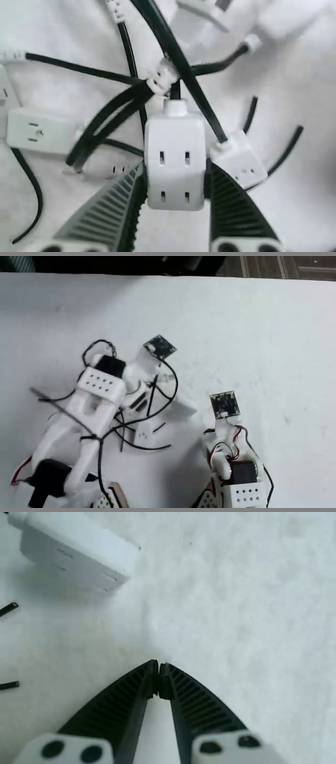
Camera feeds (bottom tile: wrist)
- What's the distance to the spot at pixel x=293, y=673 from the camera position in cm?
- It's roughly 14.2 centimetres from the lens.
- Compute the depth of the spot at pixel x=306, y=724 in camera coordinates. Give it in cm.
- About 13.9 centimetres from the camera.
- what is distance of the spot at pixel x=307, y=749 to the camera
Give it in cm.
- Close to 13.7 centimetres.
